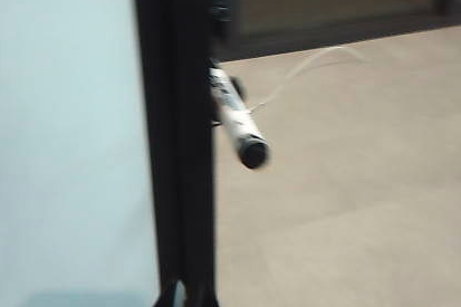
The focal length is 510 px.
Tell me the sideways distance I'd have to cover to line up with the marker pen at (234, 117). (in millimeters)
Answer: Right 4 mm.
If we only count the gripper's forward direction, how far is the marker pen at (234, 117) from the fingertips (millimeters)?
Answer: 157 mm.
